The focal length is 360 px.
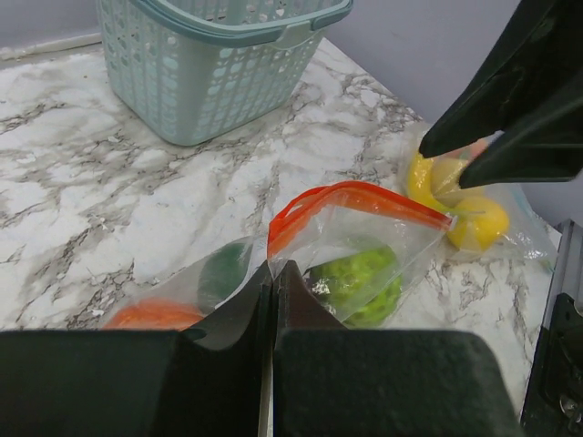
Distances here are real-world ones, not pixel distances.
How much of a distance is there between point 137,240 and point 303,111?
0.338m

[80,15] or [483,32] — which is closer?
[80,15]

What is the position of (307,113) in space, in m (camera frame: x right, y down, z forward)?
(0.020, -0.176, 0.569)

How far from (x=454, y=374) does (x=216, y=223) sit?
14.98 inches

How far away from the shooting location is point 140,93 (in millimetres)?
392

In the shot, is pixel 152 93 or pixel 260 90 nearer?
pixel 152 93

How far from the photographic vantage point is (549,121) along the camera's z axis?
0.179m

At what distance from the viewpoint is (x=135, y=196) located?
1.243 feet

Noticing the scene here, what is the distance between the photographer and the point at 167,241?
0.364 meters

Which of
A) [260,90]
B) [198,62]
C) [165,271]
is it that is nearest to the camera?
[198,62]

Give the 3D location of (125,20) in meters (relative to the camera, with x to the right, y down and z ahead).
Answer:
(-0.158, -0.189, 0.329)

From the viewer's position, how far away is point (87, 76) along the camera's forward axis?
0.446m

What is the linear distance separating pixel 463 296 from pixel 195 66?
0.427 metres

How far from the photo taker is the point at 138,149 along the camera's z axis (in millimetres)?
412

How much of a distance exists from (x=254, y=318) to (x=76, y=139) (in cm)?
39.8

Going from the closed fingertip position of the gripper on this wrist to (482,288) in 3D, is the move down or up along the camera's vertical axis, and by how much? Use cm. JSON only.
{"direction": "down", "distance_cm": 7.3}

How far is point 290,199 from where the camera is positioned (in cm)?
45.6

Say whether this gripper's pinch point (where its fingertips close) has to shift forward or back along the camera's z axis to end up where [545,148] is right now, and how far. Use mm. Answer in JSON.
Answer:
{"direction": "forward", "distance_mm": 49}

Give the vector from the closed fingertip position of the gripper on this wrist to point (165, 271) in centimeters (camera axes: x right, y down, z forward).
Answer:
(-11.9, 2.9, 19.7)

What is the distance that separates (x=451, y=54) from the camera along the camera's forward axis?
643mm

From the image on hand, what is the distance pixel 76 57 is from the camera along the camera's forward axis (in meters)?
0.455

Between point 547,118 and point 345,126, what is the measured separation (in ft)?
1.401

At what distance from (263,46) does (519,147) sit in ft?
0.912

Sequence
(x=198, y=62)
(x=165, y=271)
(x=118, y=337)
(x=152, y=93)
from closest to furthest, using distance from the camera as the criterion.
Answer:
1. (x=118, y=337)
2. (x=198, y=62)
3. (x=165, y=271)
4. (x=152, y=93)

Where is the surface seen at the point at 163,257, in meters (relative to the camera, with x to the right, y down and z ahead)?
(-0.131, 0.034, 0.354)

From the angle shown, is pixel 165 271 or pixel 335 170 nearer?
pixel 165 271

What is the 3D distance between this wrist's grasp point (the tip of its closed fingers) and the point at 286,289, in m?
0.044
